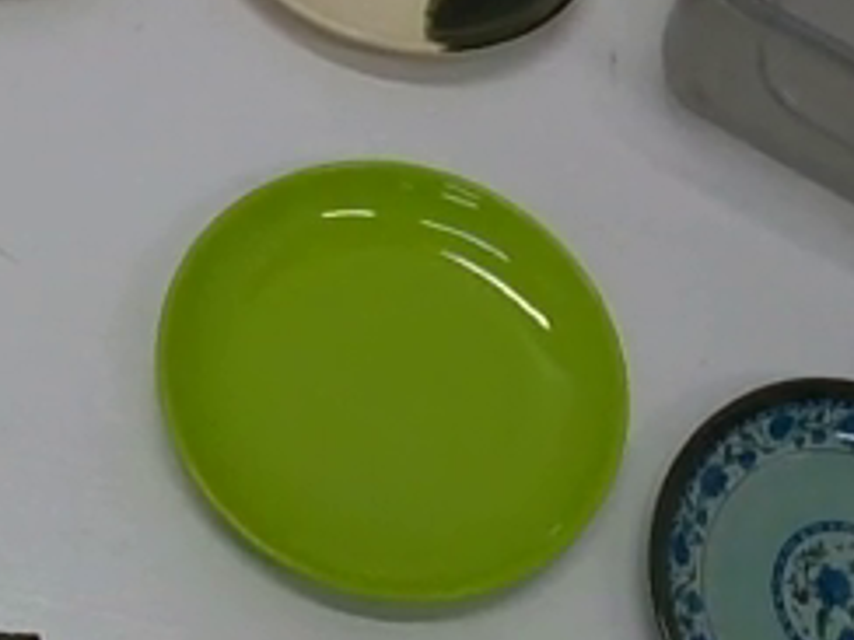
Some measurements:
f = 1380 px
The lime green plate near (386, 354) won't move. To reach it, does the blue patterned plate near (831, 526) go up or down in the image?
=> up
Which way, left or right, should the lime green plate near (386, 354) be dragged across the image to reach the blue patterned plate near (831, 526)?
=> right
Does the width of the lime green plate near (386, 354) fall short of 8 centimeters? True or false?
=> false
